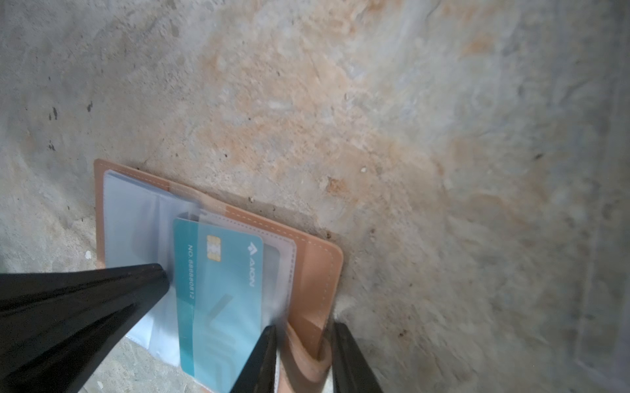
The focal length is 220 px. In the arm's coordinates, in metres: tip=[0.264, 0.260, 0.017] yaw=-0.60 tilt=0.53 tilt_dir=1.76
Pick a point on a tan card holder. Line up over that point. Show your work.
Tan card holder: at (307, 356)
Where the gripper would land: (309, 330)
Offset right in the picture ≈ 0.000 m
Offset up in the picture ≈ -0.009 m
Picture right, in the arm's axes = (cos(yaw), sin(yaw)) = (cos(-0.60), sin(-0.60)) = (0.825, -0.565)
Picture up, in the arm's axes = (-sin(yaw), cos(yaw)) = (0.565, 0.825)
Move = offset right × picture right + offset up × picture up = 0.000 × (0.825, -0.565) + (-0.009) × (0.565, 0.825) = (-0.005, -0.007) m
Target = tip + move = (0.264, 0.260) + (-0.005, -0.007) = (0.259, 0.253) m
Distance to move = √((-0.005)² + (-0.007)²) = 0.009 m
Lined up to begin with (within 0.02 m)? 0.009 < 0.02, so yes
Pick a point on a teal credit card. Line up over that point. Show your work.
Teal credit card: at (217, 254)
Where the gripper would land: (309, 330)
Offset right in the picture ≈ -0.049 m
Offset up in the picture ≈ 0.027 m
Picture right, in the arm's axes = (cos(yaw), sin(yaw)) = (cos(-0.60), sin(-0.60)) = (0.825, -0.565)
Picture up, in the arm's axes = (-sin(yaw), cos(yaw)) = (0.565, 0.825)
Move = offset right × picture right + offset up × picture up = -0.049 × (0.825, -0.565) + 0.027 × (0.565, 0.825) = (-0.025, 0.050) m
Target = tip + move = (0.264, 0.260) + (-0.025, 0.050) = (0.239, 0.310) m
Distance to move = √((-0.025)² + 0.050²) = 0.056 m
Lined up to begin with (within 0.02 m)? 0.056 ≥ 0.02, so no
